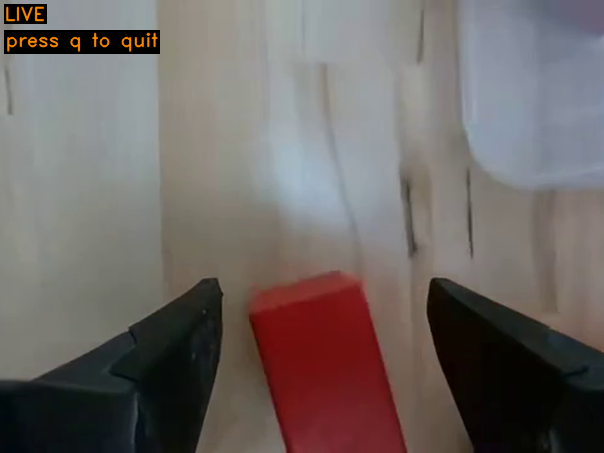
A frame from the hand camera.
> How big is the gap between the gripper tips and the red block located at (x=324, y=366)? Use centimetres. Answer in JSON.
{"answer_cm": 1.7}
